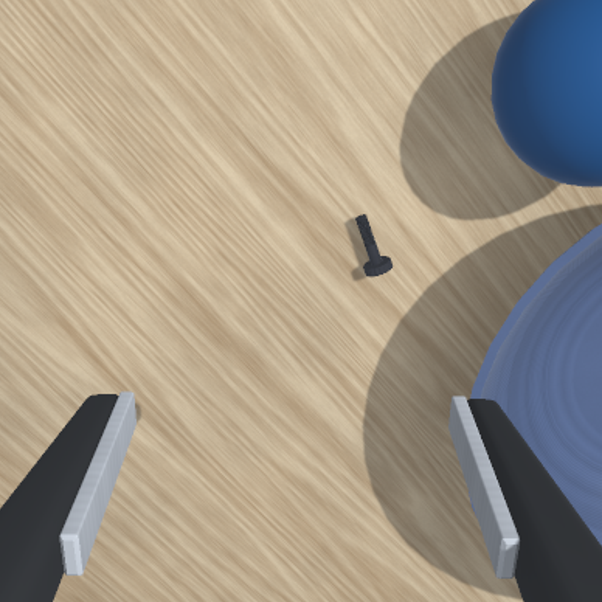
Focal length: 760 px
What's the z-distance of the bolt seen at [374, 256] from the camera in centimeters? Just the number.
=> 25.0
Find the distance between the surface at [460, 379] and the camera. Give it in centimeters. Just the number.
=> 27.6
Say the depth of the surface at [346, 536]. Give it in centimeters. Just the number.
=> 30.3
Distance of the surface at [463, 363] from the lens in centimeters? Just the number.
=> 27.3
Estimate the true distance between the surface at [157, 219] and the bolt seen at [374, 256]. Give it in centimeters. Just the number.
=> 7.2
